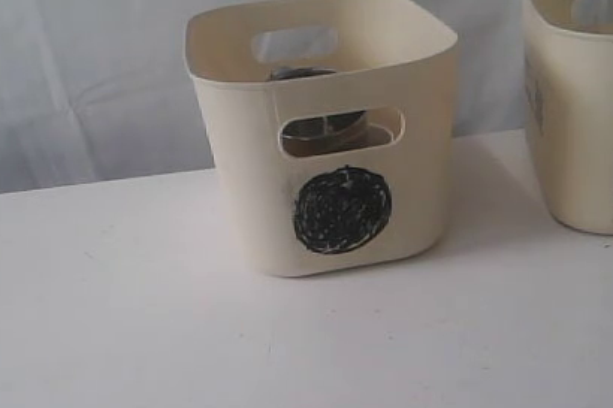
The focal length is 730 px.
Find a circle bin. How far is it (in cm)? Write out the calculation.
Position in the image: (325, 206)
Opposite edges: (213, 148), (451, 115)
Apparent span = sqrt((451 - 213)^2 + (148 - 115)^2) = 240 px
True span: about 15.6 cm
Depth = focal length * true span / apparent span = 730 * 15.6 / 240 = 47.5 cm
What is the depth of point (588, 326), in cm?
44.7
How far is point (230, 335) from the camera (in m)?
0.47
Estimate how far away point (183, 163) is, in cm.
78.3
